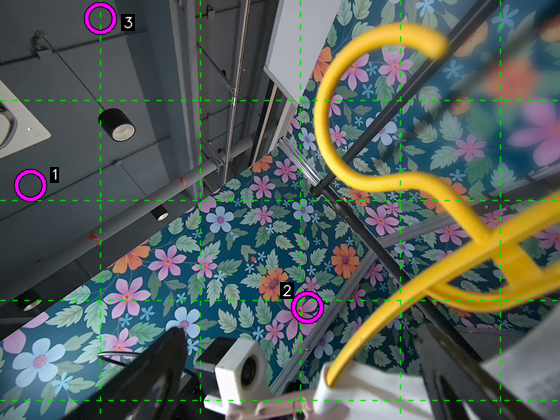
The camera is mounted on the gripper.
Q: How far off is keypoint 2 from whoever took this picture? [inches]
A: ~30.7 inches
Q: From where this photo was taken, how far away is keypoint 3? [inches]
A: ~74.5 inches
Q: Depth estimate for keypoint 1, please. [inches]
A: ~103.7 inches
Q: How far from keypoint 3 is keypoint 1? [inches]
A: ~71.3 inches
